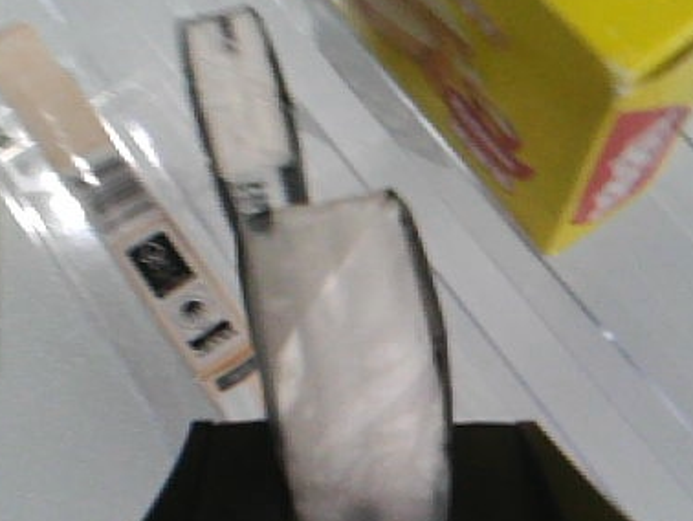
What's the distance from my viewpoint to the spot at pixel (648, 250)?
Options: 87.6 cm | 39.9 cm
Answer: 39.9 cm
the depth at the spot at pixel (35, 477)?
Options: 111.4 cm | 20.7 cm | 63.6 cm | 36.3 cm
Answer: 36.3 cm
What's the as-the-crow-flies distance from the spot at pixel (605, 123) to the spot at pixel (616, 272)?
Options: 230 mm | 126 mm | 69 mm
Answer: 230 mm
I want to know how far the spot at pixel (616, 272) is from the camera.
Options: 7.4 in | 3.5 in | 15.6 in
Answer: 15.6 in
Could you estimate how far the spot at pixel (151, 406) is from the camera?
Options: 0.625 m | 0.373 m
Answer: 0.373 m
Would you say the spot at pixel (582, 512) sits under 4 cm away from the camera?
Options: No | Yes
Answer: No
